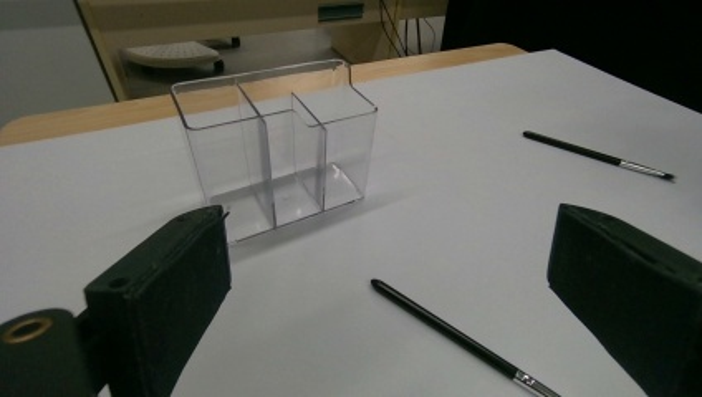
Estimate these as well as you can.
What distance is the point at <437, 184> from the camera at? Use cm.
33.6 centimeters.
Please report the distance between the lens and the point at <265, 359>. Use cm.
20.5 centimeters.
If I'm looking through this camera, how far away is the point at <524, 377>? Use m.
0.206 meters or so.
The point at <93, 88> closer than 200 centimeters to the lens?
Yes
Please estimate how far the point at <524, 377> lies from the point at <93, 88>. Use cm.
That's roughly 147.2 centimeters.
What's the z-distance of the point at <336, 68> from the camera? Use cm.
27.8 centimeters or so.
